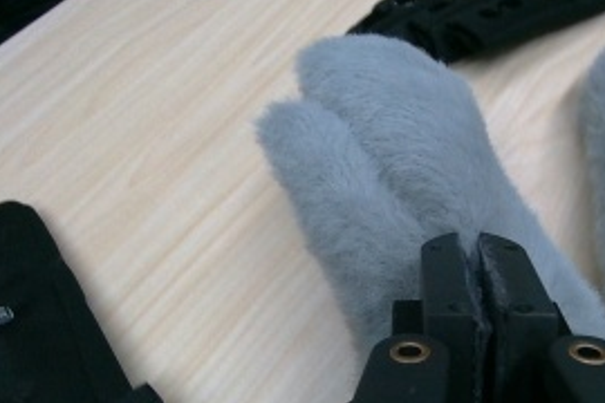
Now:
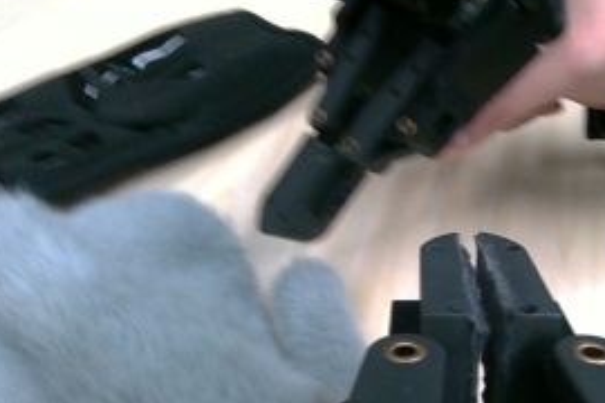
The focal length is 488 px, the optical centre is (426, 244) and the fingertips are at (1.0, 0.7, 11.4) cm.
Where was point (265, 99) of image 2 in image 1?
out of view
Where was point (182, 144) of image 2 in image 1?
[578, 11]
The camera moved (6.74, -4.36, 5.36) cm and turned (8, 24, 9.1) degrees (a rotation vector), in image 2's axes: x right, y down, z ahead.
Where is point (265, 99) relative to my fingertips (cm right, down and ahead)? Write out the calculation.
Match in image 1: out of view, so can't triangulate
Estimated depth ~ 27.0 cm
Right of the camera = (x - centre x) * depth / focal length = (265 - 426) * 27.0 / 488 = -8.9 cm
Down from the camera = (y - centre y) * depth / focal length = (99 - 244) * 27.0 / 488 = -8.0 cm
Offset = (right, down, depth) - fingertips = (-8.9, -8.0, 27.0) - (1.0, 0.7, 11.4) = (-9.9, -8.7, 15.6) cm
Between the fingers? no
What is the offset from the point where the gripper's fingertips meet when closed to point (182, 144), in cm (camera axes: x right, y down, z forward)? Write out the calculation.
Match in image 1: (578, 11)
Lens distortion: small
With the camera's turn undone = (578, 11) rotated by (-8, -24, -9.1) degrees = (336, 91)
Disparity in x = 336 - 182 = 154 px
Pixels from centre = 336 - 426 = -90 px
Depth = (focal length * move right - pixels from centre * move ahead) / disparity = (488 * 6.74 - (-90) * 5.36) / 154 = (3289.12 - (-482.4)) / 154 = 3771.52 / 154 = 24.5 cm
Right of the camera = (x - centre x) * depth / focal length = (182 - 426) * 24.5 / 488 = -12.2 cm
Down from the camera = (y - centre y) * depth / focal length = (144 - 244) * 24.5 / 488 = -5.0 cm
Offset = (right, down, depth) - fingertips = (-12.2, -5.0, 24.5) - (1.0, 0.7, 11.4) = (-13.2, -5.7, 13.1) cm
Between the fingers? no
